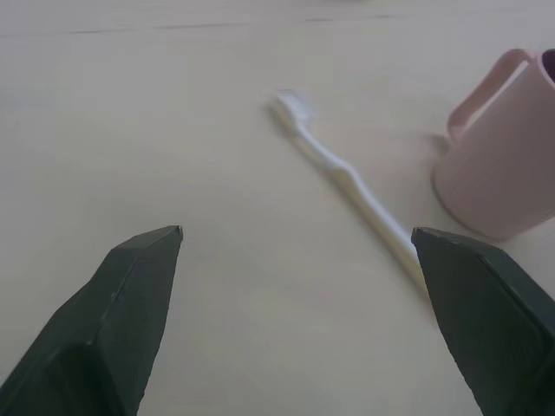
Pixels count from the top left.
1. Determine whether the surface at (471,207) is positioned at a distance of less than 42 centimeters from the camera. True or false?
true
2. Determine whether the surface at (460,117) is positioned at a distance of less than 50 centimeters from the camera. True or false?
true
3. Determine whether the surface at (504,333) is positioned at a distance of less than 20 centimeters from the camera. True or false?
true
4. Determine whether the surface at (442,165) is positioned at a distance of less than 10 centimeters from the camera. True or false?
false
5. Determine whether the surface at (525,311) is positioned at a distance of less than 4 centimeters from the camera. True or false?
false
